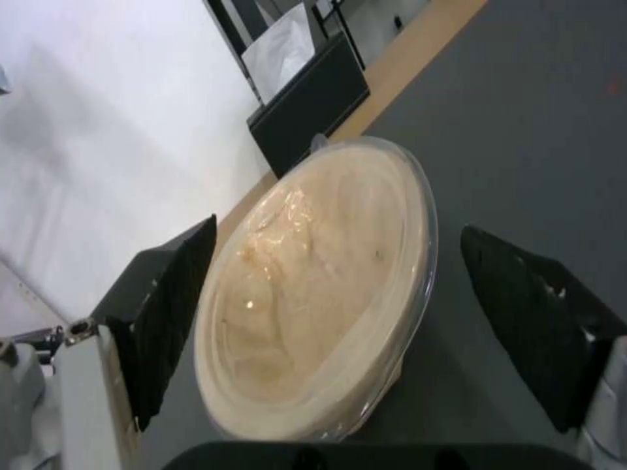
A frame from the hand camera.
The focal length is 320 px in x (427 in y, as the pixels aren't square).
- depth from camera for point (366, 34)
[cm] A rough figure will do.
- 269 centimetres.
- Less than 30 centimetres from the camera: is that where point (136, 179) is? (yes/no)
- No.
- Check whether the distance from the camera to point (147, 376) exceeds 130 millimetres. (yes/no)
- No.
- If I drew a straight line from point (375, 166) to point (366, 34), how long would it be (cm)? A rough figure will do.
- 282 centimetres.
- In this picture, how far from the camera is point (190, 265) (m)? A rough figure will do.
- 0.10 metres.
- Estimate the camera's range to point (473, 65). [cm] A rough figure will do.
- 36 centimetres.
